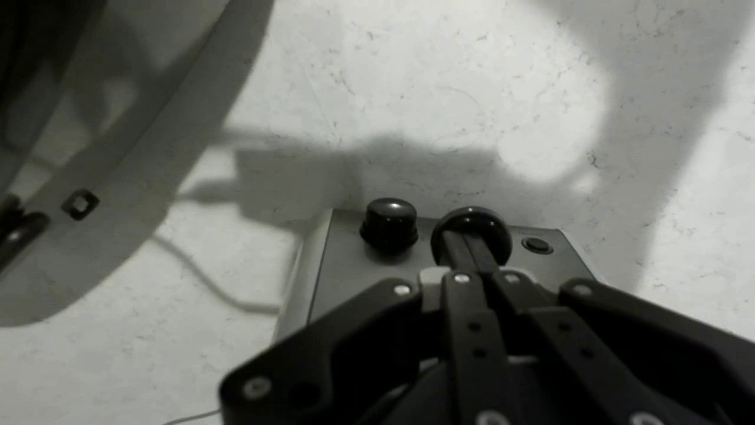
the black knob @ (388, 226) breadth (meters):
0.028
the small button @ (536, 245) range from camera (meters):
0.223
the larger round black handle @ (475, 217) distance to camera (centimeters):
17.0
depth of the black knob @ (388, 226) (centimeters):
20.6
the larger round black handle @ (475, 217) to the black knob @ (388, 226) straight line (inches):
1.9
